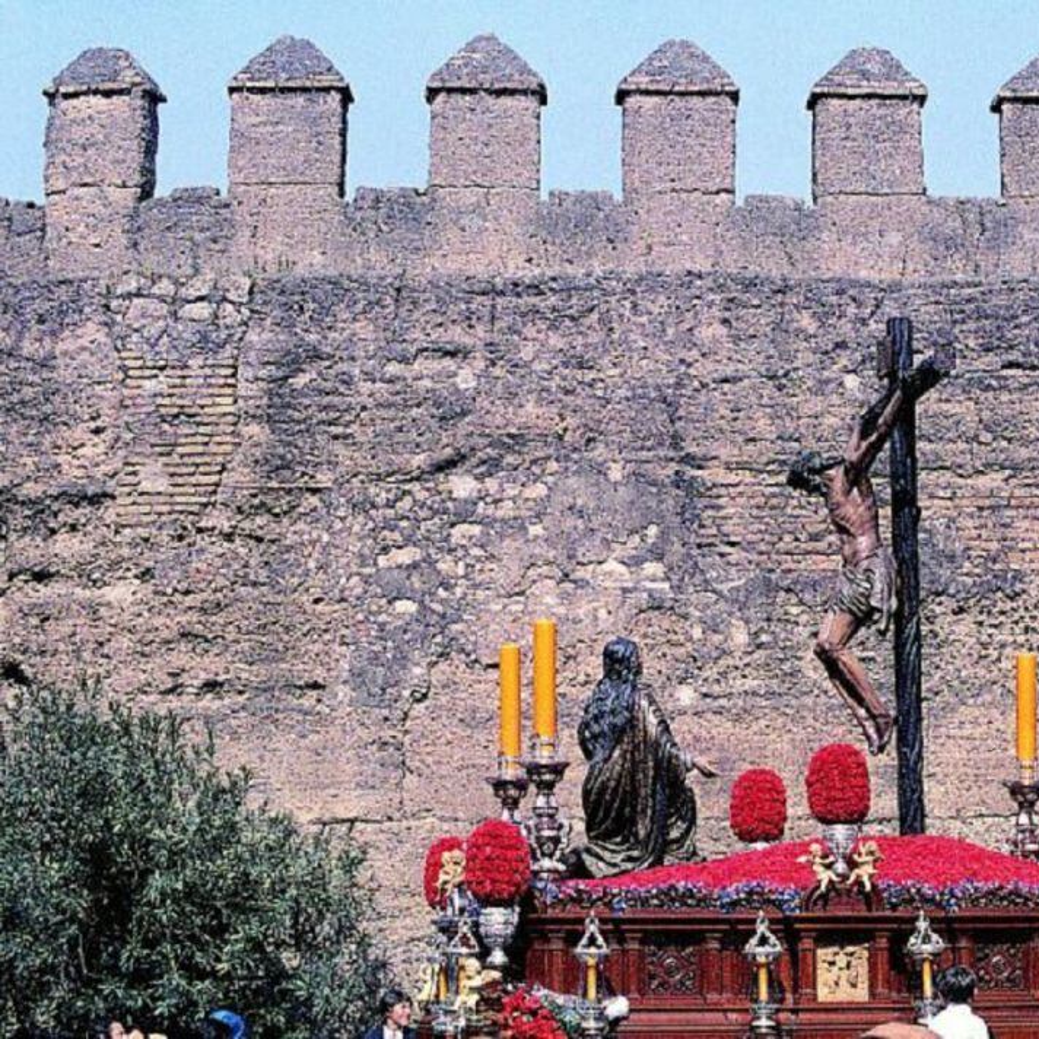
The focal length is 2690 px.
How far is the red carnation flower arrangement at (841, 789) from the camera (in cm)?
1180.5
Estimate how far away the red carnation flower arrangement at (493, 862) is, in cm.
1131.2
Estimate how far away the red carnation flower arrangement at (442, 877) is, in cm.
1236.7
